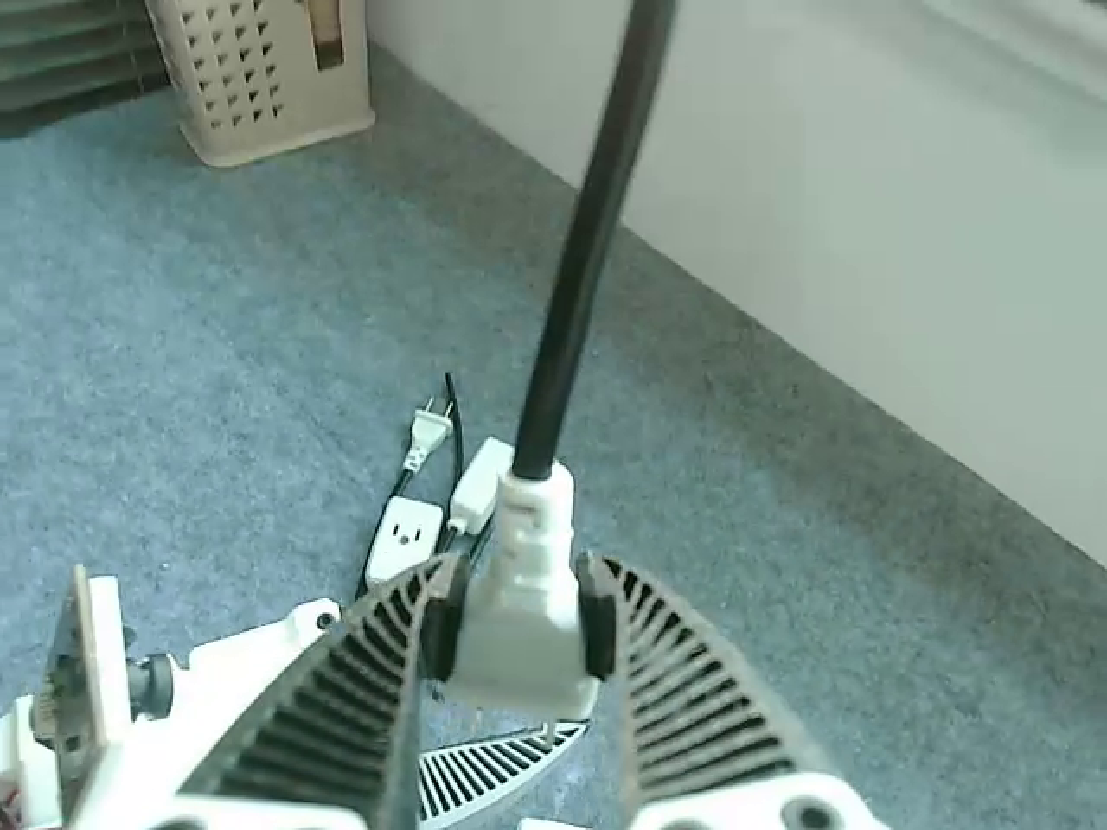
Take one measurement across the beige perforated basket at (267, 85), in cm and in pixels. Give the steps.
Physical size ≈ 14.2 cm
Edge pixels: (172, 84), (367, 69)
Size in pixels = √((367 − 172)² + (84 − 69)²) = 196 px
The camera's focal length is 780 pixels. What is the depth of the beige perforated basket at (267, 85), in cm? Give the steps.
Distance = focal length × physical size / size in pixels = 780 × 14.2 / 196 = 56.5 cm
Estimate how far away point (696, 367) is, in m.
0.548
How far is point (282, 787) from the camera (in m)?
0.079
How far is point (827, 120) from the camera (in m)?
0.466
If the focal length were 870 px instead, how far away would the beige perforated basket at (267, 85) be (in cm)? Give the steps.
Distance = focal length × physical size / size in pixels = 870 × 14.2 / 196 = 63.0 cm
